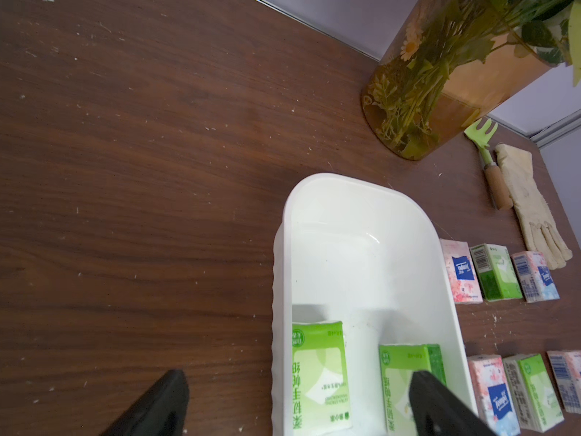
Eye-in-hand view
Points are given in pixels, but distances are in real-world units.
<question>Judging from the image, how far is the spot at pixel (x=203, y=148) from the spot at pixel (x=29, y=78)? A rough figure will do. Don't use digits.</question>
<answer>Fourteen centimetres</answer>
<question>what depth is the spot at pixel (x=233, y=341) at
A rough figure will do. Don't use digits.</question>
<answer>Twenty centimetres</answer>
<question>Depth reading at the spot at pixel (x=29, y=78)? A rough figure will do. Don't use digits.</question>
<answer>Twenty-two centimetres</answer>
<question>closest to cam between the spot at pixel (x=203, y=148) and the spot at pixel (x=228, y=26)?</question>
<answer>The spot at pixel (x=203, y=148)</answer>
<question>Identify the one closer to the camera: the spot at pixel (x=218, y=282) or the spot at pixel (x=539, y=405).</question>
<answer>The spot at pixel (x=218, y=282)</answer>
